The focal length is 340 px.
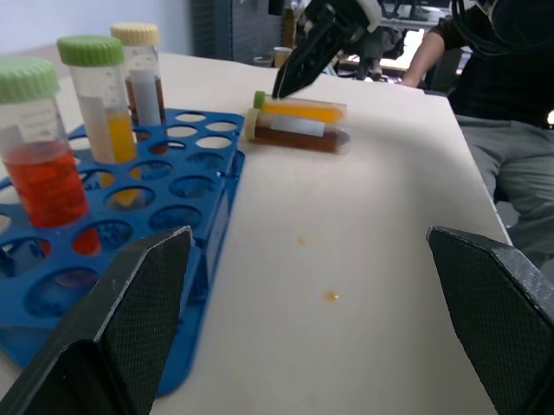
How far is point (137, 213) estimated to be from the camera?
0.186 m

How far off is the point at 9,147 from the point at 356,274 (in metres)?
0.196

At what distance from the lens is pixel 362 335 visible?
18.1 cm

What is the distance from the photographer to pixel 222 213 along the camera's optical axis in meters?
0.221

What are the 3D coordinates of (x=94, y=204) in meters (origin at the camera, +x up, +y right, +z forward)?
(0.002, -0.104, 0.192)

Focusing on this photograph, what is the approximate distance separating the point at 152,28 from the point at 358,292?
0.799 feet

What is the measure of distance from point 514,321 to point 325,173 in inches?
10.74

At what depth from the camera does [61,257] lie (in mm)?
156

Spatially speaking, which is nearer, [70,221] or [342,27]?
[70,221]

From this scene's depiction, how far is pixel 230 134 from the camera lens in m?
0.282

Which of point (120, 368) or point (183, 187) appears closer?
point (120, 368)

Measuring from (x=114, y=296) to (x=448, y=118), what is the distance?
55.0 cm

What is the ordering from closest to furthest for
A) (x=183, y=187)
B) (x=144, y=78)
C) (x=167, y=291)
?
(x=167, y=291), (x=183, y=187), (x=144, y=78)

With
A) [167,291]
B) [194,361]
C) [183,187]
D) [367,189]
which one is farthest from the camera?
[367,189]

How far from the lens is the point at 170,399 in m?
0.147

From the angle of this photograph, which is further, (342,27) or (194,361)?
(342,27)

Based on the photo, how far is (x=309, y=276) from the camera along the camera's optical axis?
215mm

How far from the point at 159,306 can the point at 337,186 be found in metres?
0.253

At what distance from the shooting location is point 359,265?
22.7cm

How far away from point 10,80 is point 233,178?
0.180 m

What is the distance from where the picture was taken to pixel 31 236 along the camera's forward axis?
0.167 m

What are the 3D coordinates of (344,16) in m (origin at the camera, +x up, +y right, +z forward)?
(0.164, 0.057, 0.291)

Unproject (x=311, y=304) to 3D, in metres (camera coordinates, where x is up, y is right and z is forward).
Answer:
(-0.057, 0.019, 0.197)
